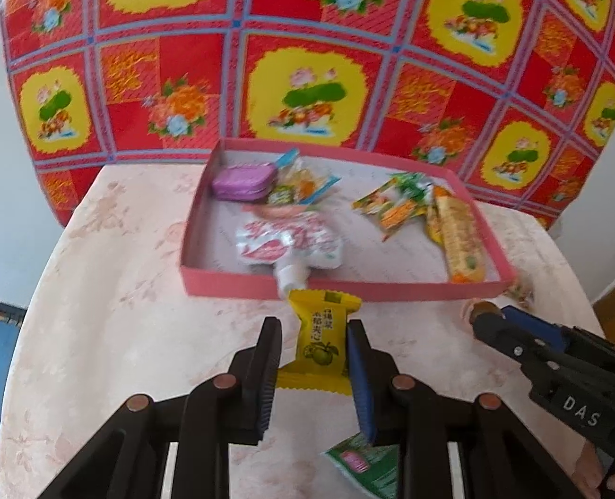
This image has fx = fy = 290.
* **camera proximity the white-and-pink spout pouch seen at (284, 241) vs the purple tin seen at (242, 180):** The white-and-pink spout pouch.
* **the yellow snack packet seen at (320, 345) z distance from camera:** 0.107 m.
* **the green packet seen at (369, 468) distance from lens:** 0.115 m.
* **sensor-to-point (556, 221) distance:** 0.416 m.
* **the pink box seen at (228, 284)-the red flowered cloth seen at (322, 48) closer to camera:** The pink box.
